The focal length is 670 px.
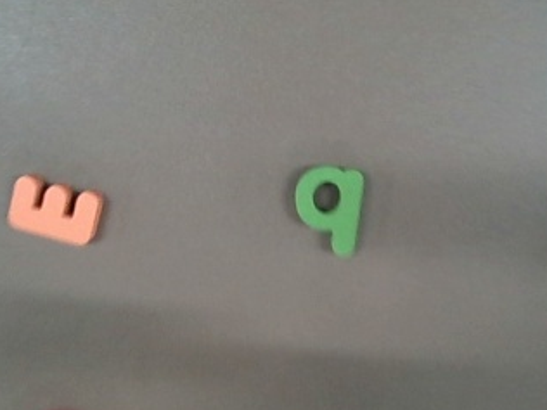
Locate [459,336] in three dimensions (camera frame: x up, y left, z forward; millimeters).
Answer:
(-52, -74, 266)

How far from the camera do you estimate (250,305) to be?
263mm

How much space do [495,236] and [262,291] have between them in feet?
0.306

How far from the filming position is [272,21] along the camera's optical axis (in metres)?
0.247

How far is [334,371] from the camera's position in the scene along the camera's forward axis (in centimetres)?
26.7

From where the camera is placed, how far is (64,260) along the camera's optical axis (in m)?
0.260

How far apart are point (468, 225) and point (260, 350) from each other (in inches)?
3.73

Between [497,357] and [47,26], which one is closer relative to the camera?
[47,26]

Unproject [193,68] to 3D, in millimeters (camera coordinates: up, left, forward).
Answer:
(51, 30, 250)

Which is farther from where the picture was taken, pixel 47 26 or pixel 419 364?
pixel 419 364

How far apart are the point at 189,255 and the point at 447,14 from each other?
0.132 m

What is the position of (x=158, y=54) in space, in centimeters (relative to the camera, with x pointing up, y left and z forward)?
(5.6, 4.2, 24.9)

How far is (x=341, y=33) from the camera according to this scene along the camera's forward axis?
24.8 centimetres

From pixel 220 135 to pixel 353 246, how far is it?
0.065m

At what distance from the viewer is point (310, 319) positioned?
26.4 cm

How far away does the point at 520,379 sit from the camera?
268 millimetres

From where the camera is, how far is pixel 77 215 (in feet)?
0.819

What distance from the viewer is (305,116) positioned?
252 millimetres

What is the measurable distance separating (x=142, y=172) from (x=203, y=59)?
4.8 centimetres

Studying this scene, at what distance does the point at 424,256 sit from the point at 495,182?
0.129ft
